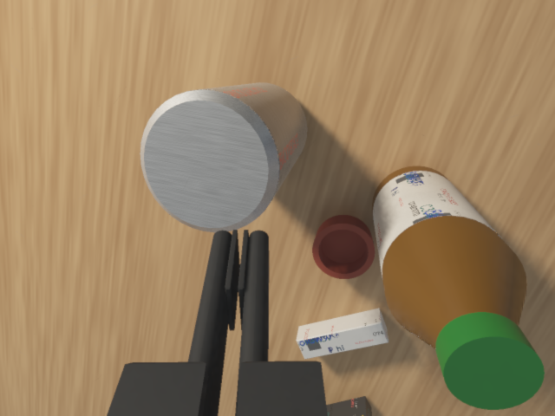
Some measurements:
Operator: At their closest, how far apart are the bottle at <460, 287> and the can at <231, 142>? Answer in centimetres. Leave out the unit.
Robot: 6.2
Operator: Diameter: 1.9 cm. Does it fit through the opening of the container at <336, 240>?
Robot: yes
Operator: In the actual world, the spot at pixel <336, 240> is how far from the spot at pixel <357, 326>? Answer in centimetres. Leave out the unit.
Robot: 7.2
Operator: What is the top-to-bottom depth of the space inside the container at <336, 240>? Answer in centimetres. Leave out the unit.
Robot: 1.6
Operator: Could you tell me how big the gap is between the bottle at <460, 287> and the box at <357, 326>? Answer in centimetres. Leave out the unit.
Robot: 6.3
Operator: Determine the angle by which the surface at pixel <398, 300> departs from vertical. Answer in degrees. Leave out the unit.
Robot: 27
